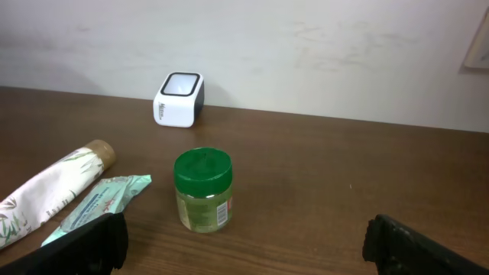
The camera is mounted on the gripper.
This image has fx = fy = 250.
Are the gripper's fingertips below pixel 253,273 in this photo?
No
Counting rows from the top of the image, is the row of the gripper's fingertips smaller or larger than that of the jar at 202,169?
Larger
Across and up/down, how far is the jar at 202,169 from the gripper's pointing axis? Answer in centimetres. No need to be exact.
Left 4 centimetres / down 8 centimetres
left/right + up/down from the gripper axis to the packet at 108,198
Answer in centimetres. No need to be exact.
Left 16 centimetres / down 12 centimetres
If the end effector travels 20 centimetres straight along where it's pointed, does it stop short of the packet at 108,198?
No
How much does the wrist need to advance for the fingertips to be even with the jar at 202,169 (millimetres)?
~163 millimetres
